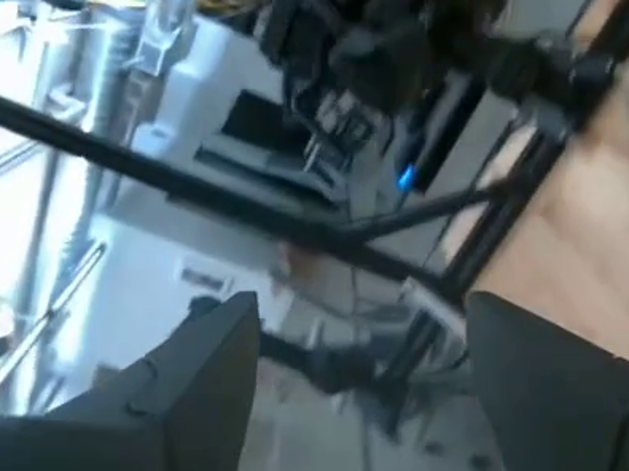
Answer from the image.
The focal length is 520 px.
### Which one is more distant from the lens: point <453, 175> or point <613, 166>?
point <453, 175>

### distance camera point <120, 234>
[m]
5.39 meters

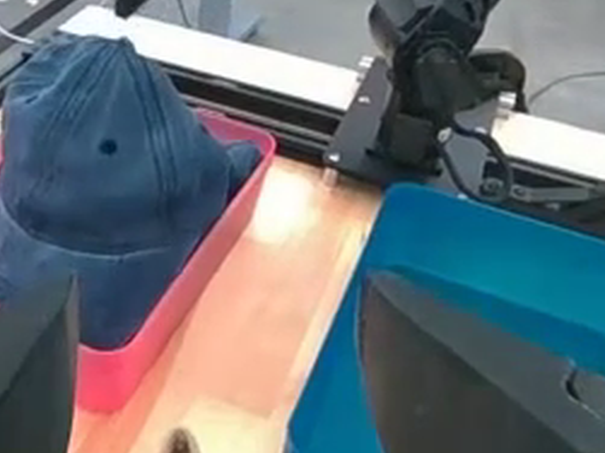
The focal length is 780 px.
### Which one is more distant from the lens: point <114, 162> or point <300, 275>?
point <300, 275>

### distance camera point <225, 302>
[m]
0.56 meters

